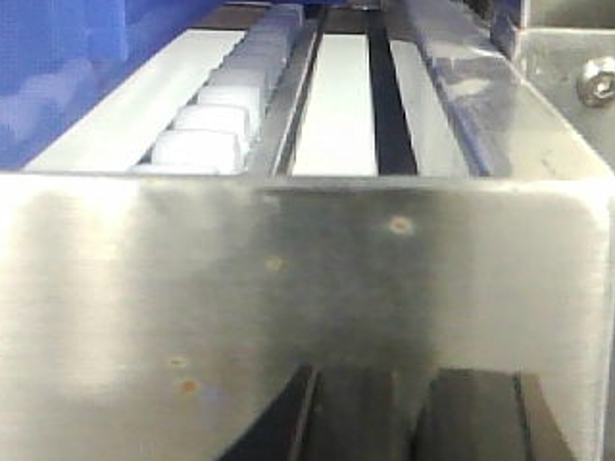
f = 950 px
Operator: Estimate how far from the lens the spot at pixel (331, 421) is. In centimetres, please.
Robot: 10.5 centimetres
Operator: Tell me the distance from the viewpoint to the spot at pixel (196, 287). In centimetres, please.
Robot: 12.0 centimetres
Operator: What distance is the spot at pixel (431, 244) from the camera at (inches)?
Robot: 4.6 inches
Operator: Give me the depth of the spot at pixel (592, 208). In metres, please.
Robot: 0.117 metres
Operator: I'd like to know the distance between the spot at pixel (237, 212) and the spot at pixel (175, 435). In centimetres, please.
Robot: 3.2 centimetres
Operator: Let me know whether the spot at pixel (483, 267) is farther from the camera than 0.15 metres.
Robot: no
